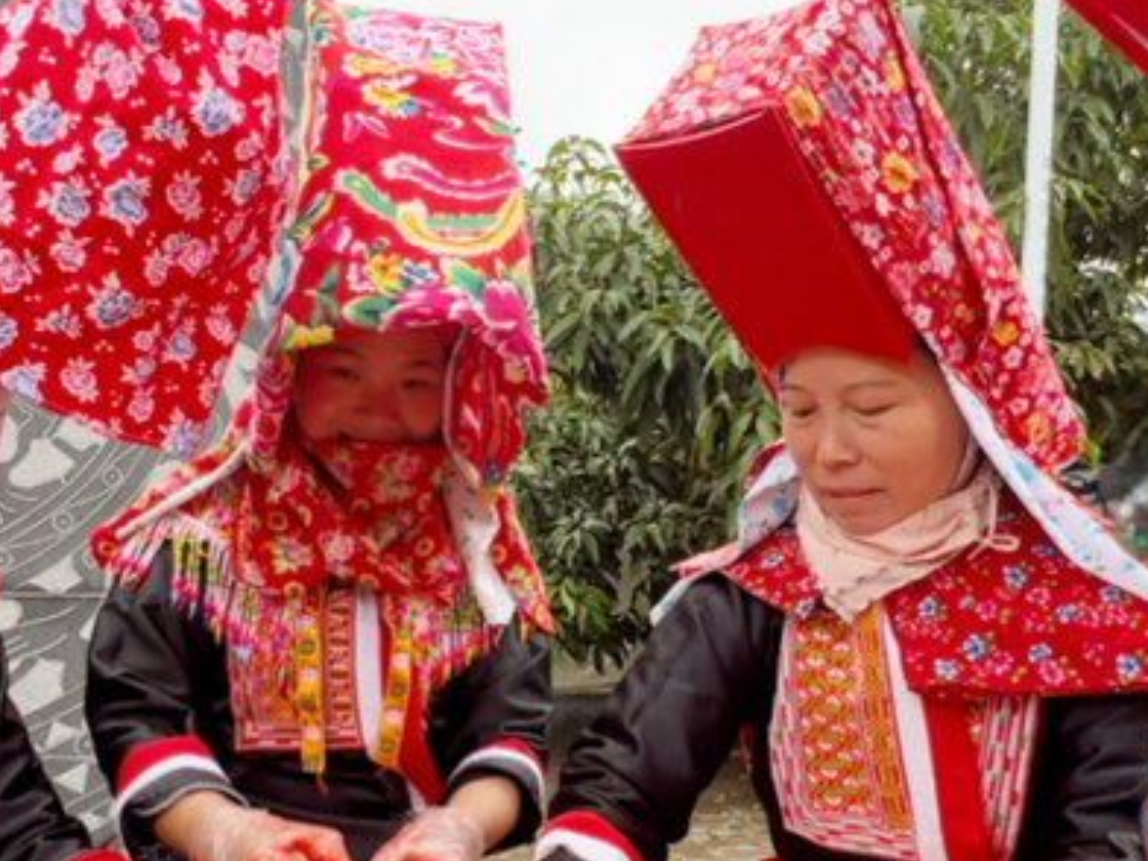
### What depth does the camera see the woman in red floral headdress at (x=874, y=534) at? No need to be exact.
1.3 m

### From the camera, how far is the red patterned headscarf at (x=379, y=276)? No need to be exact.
1.4 m

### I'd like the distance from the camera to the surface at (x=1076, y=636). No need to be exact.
1.2 m

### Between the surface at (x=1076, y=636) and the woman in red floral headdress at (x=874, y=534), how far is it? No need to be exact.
0.2 m

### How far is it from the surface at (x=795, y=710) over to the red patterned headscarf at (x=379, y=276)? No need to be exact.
0.5 m

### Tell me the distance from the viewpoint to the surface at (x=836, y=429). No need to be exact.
1.3 m

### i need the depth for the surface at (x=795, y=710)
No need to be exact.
1.3 m

